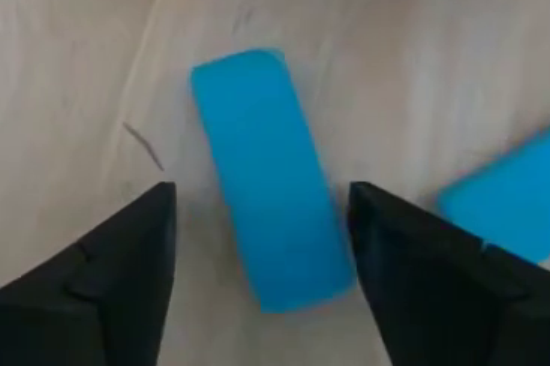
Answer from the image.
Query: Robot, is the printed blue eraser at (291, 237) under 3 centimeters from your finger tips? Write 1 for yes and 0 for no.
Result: 1
